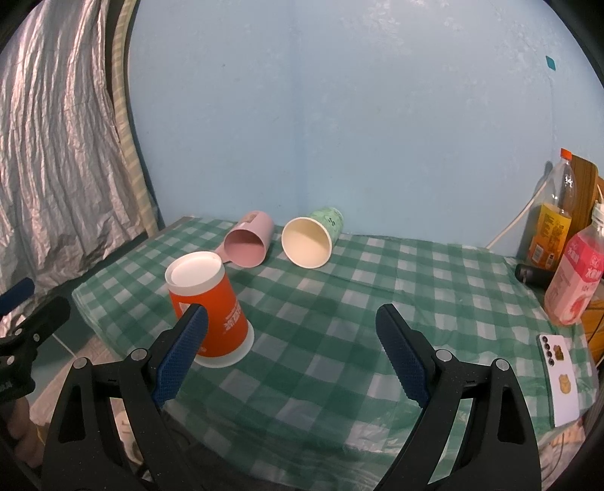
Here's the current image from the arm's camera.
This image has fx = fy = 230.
(1) To focus on the orange cup seen at (196, 278) instead of the green cup seen at (309, 237), should a photographer set the lens nearer or farther?
Solution: Nearer.
(2) Suppose the orange cup seen at (196, 278) and the green cup seen at (309, 237) swapped spots. In the image, which side of the green cup seen at (309, 237) would the orange cup seen at (196, 278) then be on: right or left?
Solution: Right.
(3) A lid slides in horizontally and hides the orange cup seen at (196, 278) only after hiding the green cup seen at (309, 237). From which side of the image does it enter: right or left?
Solution: Right.
(4) Suppose someone stood far beyond both objects, looking straight back toward the camera. Which would be nearer to them, the green cup seen at (309, 237) or the orange cup seen at (196, 278)?
Solution: The green cup.
